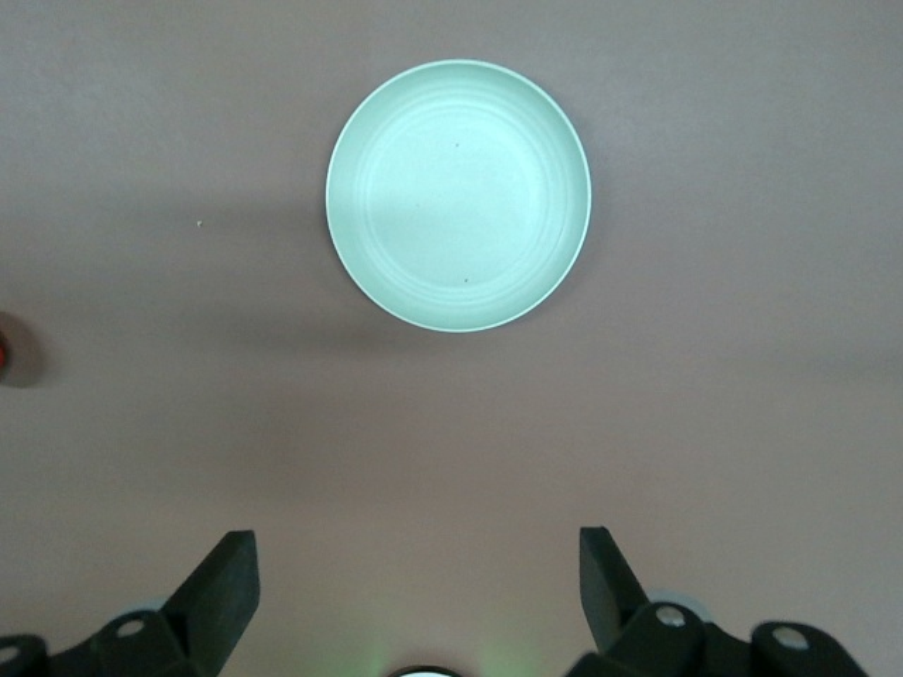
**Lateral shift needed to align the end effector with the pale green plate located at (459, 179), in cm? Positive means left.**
-1.8

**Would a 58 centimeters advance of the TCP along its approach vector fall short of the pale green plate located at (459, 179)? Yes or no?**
no

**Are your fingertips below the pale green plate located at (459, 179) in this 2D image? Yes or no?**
yes

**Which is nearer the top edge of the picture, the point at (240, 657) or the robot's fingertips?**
the robot's fingertips

